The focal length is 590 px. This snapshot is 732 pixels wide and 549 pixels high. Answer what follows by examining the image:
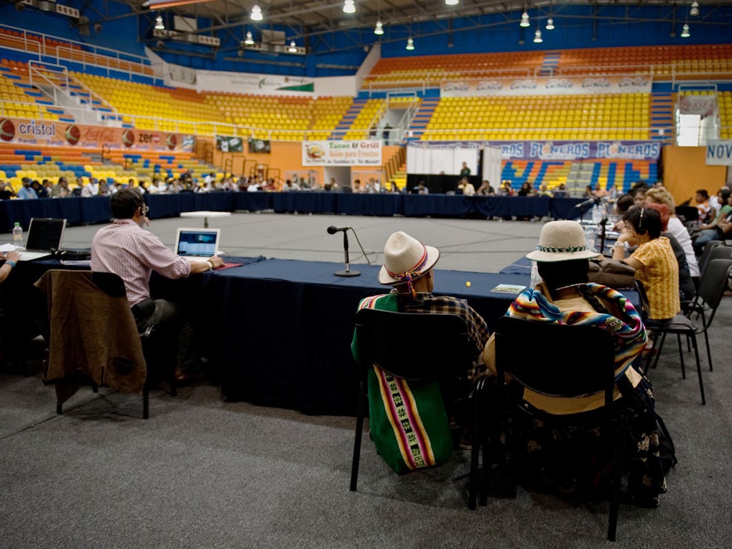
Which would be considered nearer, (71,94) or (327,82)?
(71,94)

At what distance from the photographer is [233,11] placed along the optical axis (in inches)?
998

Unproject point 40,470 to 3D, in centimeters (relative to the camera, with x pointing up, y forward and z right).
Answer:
(-94, 280, -156)

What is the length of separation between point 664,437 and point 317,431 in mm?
1719

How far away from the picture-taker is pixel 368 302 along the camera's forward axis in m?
2.67

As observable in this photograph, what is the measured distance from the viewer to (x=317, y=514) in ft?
8.11

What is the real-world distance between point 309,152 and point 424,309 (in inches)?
787

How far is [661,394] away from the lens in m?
3.88

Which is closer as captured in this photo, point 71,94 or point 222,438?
point 222,438

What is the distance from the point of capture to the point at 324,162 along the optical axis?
21761mm

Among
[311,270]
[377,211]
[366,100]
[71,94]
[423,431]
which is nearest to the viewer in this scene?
[423,431]

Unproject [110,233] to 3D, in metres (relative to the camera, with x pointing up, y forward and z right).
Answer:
(0.25, 3.56, -1.56)

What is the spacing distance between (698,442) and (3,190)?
1244 cm

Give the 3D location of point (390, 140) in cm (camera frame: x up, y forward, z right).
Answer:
(493, 2186, 89)

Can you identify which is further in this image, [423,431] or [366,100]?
[366,100]

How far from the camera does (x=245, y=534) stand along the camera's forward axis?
2312 millimetres

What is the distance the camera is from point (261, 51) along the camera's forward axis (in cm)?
2782

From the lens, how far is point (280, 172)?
23.7m

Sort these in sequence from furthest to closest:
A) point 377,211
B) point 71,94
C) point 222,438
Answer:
point 71,94
point 377,211
point 222,438

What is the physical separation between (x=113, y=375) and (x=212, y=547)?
1.52 metres

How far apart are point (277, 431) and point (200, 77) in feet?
85.2

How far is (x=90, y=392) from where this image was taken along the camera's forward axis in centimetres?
382

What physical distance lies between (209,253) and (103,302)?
1.06 meters
